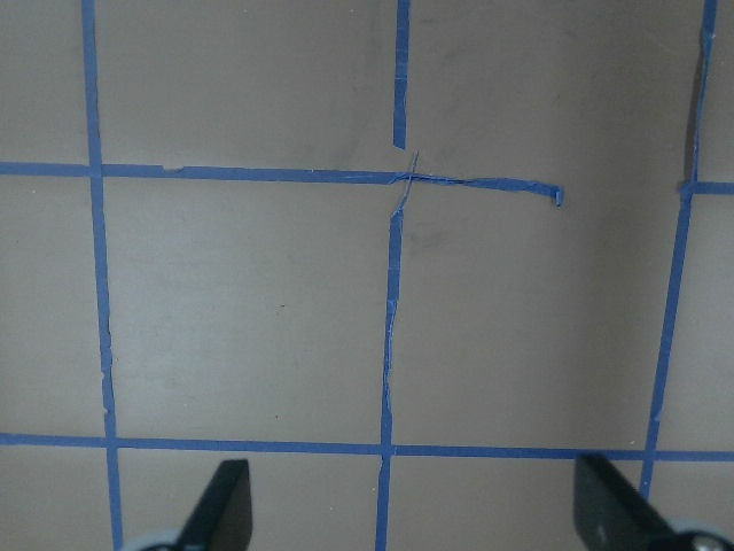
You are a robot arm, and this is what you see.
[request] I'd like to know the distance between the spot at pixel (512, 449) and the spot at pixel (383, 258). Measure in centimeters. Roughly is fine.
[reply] 21 cm
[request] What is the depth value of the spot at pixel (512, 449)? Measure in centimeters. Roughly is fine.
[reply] 48 cm
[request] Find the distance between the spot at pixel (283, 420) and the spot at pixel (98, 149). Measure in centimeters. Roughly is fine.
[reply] 27 cm
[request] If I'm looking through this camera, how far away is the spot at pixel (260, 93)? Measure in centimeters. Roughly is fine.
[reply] 42 cm
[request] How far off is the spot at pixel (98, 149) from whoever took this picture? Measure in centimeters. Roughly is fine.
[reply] 43 cm
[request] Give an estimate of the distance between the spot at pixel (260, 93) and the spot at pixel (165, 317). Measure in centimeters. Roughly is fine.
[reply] 20 cm
